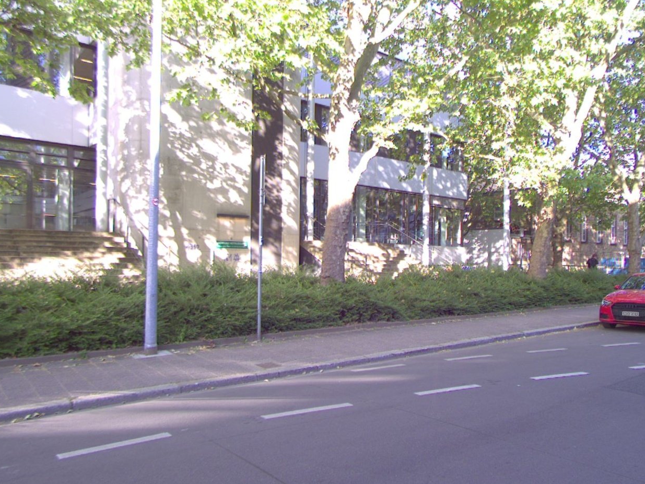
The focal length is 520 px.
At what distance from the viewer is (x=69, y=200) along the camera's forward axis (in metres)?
19.6

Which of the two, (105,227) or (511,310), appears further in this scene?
(105,227)

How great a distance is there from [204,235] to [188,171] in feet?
6.92

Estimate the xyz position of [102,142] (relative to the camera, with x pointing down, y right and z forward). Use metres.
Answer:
(-2.97, -6.88, 16.44)

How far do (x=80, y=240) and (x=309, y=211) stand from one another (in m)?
9.15

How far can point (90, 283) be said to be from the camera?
922 cm

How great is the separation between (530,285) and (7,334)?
13675 millimetres

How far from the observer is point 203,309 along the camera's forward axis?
923 cm

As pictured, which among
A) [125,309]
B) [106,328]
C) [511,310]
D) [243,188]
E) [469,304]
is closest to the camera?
[106,328]

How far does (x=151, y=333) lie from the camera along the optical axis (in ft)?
26.1

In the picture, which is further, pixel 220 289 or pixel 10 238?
pixel 10 238

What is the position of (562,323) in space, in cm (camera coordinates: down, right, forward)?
(196, 600, 1283)

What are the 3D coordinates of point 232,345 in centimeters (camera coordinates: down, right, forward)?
(168, -152, 873)

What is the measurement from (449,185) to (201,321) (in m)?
27.0

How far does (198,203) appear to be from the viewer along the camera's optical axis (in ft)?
57.0

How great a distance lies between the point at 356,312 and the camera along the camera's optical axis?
36.3 feet

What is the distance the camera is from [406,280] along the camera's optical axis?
45.8 ft

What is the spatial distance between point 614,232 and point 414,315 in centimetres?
5280

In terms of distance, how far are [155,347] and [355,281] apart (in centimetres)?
490

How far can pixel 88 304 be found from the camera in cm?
820

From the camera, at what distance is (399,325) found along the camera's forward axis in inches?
450

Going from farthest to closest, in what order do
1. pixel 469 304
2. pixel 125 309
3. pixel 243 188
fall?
1. pixel 243 188
2. pixel 469 304
3. pixel 125 309

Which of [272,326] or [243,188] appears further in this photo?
[243,188]
